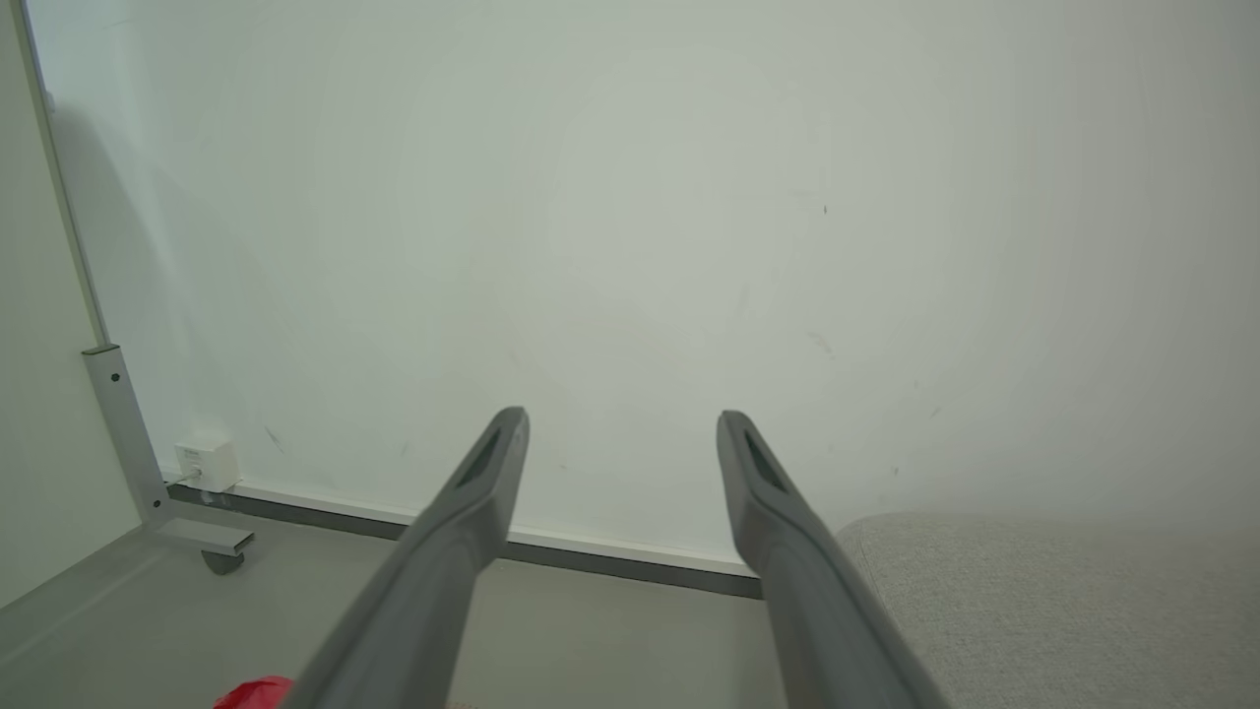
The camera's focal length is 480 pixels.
To grasp the white plug box, the gripper must open about 3.8 in.
